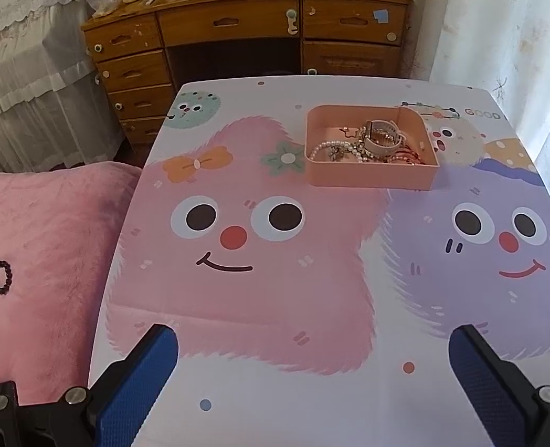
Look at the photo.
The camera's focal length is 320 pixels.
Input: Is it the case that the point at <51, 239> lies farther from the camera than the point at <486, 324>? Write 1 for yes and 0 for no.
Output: 1
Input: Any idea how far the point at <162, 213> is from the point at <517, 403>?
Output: About 0.492 meters
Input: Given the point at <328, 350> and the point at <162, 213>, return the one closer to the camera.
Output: The point at <328, 350>
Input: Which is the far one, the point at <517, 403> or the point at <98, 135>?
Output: The point at <98, 135>
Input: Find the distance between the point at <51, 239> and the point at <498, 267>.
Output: About 0.926 meters
